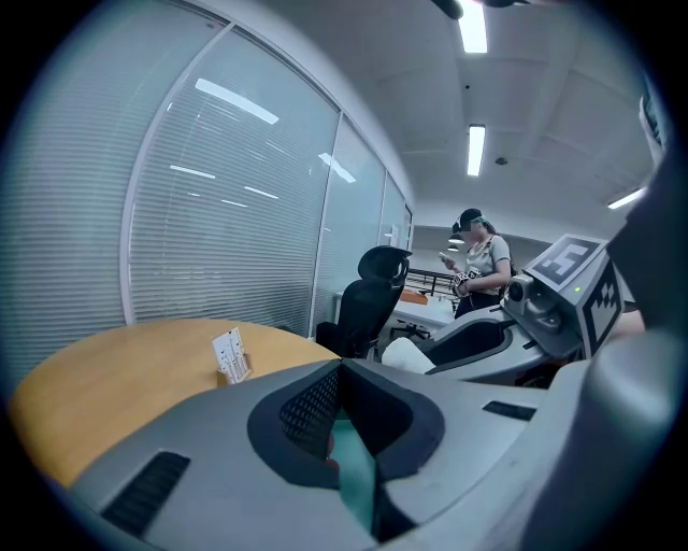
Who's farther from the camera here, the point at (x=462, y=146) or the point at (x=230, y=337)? The point at (x=462, y=146).
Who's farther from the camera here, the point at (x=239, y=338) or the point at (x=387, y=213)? The point at (x=387, y=213).
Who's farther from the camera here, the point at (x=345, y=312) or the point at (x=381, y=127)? The point at (x=381, y=127).
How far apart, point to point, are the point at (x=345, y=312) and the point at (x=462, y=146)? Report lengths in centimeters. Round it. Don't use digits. Three hundred seventy-five centimetres.
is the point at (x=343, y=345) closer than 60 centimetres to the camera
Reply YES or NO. NO.
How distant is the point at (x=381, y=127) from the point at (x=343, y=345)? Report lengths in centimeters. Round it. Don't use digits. Two hundred sixty-eight centimetres.
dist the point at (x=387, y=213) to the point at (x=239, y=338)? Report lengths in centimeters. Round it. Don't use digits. Two hundred forty-eight centimetres.
